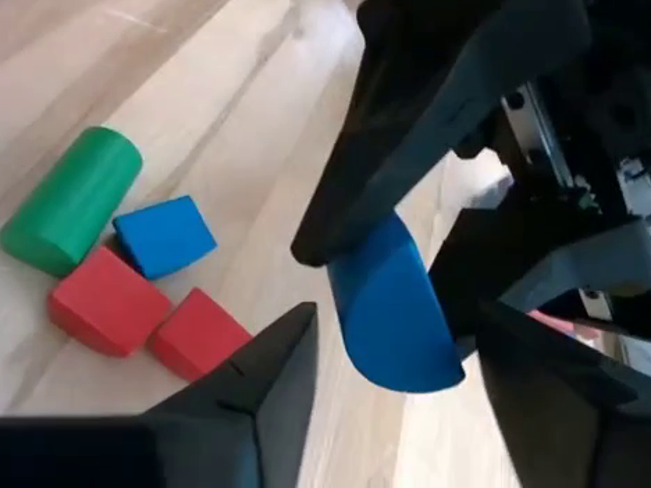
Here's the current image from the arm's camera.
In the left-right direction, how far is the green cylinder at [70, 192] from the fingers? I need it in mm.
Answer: left by 121mm
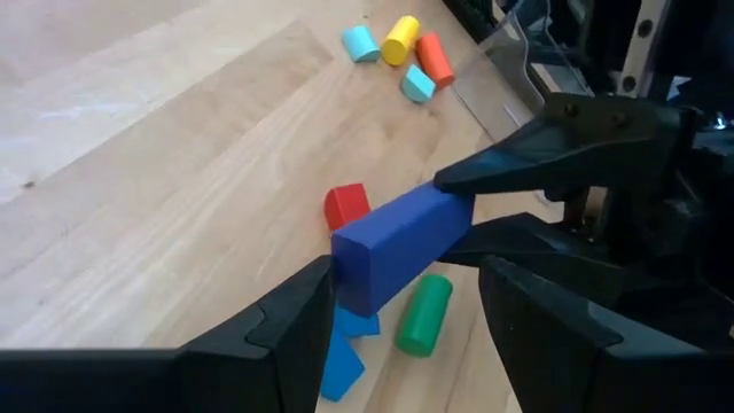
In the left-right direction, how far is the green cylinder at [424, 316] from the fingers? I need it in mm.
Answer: right by 32mm
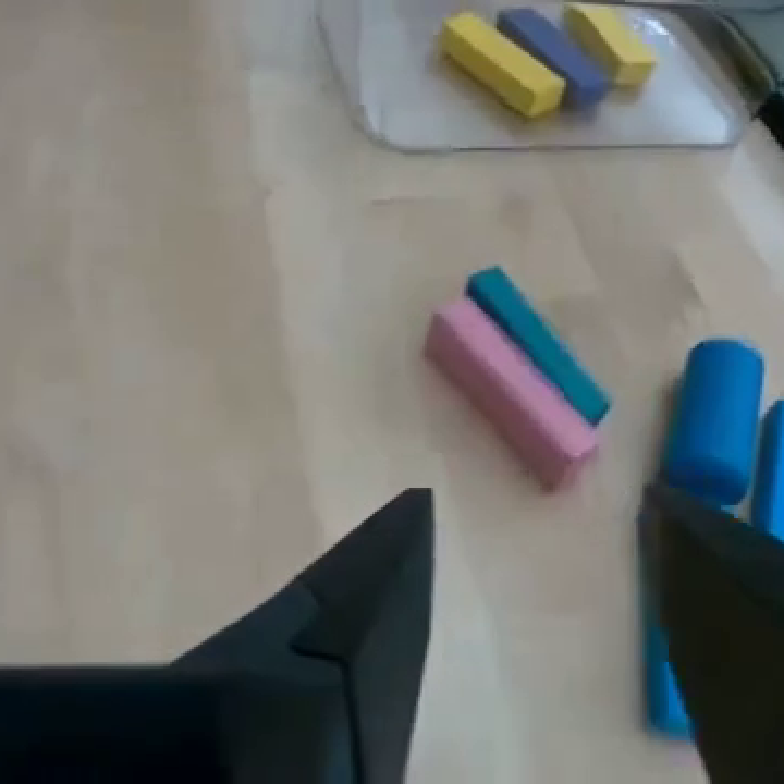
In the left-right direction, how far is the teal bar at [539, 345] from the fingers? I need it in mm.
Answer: right by 15mm
